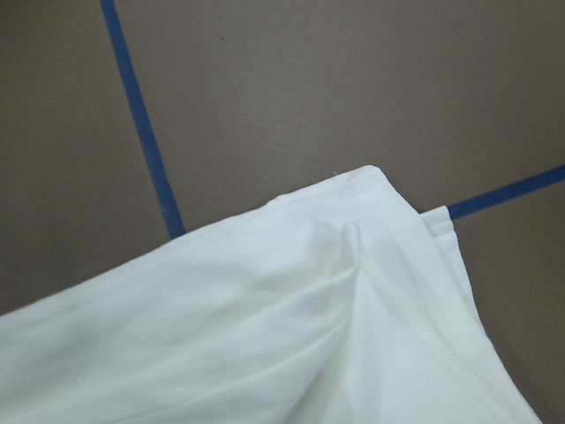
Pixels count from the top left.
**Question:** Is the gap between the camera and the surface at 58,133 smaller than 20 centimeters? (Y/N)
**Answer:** N

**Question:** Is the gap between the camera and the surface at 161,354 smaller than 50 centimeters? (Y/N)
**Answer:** Y

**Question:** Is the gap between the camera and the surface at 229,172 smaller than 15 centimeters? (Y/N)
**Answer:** N

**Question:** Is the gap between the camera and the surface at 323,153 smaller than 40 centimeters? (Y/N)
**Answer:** Y

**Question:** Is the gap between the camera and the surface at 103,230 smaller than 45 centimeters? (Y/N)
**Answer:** Y

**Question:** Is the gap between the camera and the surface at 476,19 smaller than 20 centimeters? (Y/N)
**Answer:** N

